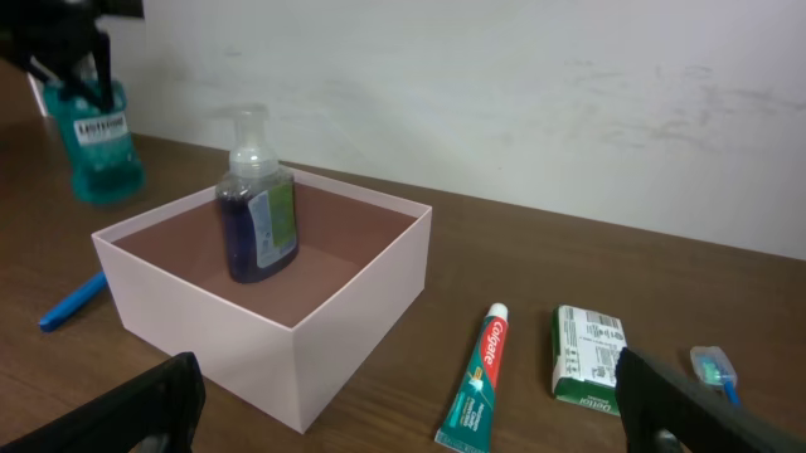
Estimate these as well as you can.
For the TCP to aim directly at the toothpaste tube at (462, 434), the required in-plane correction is 4cm to the right and 16cm down.
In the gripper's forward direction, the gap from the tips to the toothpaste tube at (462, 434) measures 11cm.
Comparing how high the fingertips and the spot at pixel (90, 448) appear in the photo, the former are higher.
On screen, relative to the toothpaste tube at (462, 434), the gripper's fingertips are higher.
